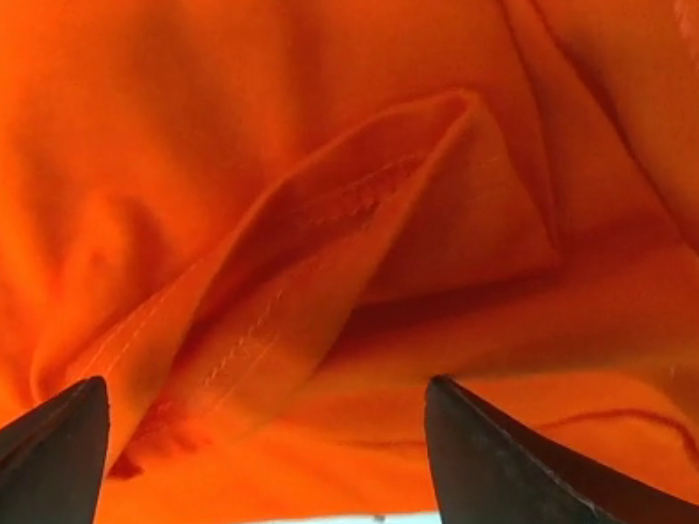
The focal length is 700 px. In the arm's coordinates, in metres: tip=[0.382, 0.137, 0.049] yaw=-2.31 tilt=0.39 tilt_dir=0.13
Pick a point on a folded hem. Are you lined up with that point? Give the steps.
Folded hem: pixel (293, 304)
Spot straight below the gripper: (293, 337)
Offset right in the picture ~ 0.000 m
Offset up in the picture ~ 0.008 m
Picture right, in the arm's axes = (cos(yaw), sin(yaw)) = (cos(-2.31), sin(-2.31)) = (-0.674, -0.739)
Picture up, in the arm's axes = (-sin(yaw), cos(yaw)) = (0.739, -0.674)
Move = offset right * picture right + offset up * picture up = 0.000 * (-0.674, -0.739) + 0.008 * (0.739, -0.674) = (0.006, -0.005) m
Goal = tip + move = (0.382, 0.137) + (0.006, -0.005) = (0.388, 0.132) m
Length of the move = sqrt(0.006**2 + (-0.005)**2) = 0.008 m
Lined up (within 0.02 m)? 0.008 < 0.02, so yes
